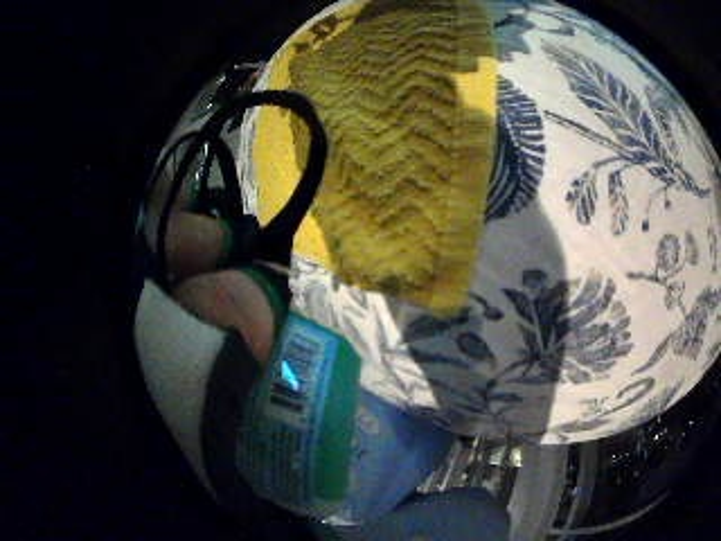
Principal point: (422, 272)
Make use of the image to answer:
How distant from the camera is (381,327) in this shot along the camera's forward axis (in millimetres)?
146

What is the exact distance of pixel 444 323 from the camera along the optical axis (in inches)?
4.35

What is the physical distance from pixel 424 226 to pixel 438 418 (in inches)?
9.06

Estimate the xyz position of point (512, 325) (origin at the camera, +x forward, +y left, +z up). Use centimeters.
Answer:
(8.8, -4.8, -2.8)

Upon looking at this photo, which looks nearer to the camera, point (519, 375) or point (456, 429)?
point (519, 375)

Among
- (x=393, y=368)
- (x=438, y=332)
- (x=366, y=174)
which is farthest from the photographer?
(x=393, y=368)

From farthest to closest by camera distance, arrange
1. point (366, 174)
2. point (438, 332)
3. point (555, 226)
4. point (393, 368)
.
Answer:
point (393, 368) > point (438, 332) > point (366, 174) > point (555, 226)

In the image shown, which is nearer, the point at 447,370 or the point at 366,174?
the point at 366,174

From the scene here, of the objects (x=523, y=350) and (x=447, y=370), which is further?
(x=447, y=370)

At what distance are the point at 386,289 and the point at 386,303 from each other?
0.019 meters

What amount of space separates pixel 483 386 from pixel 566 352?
0.070 meters

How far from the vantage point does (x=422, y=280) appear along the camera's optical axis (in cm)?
9.7

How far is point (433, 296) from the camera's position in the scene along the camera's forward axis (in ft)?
0.323

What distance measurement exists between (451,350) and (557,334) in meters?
0.069

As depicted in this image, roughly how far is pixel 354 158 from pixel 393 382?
213 millimetres

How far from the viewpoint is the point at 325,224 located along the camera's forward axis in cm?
11.5

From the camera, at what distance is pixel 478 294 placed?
0.298 ft

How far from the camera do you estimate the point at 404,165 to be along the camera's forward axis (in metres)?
0.074

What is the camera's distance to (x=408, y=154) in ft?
0.232

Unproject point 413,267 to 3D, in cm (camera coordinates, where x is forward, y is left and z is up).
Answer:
(9.6, 0.5, 0.3)

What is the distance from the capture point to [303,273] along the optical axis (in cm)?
17.8

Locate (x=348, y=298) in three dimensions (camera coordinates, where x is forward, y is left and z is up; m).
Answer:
(0.151, 0.065, -0.022)

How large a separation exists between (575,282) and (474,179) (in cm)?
6.3
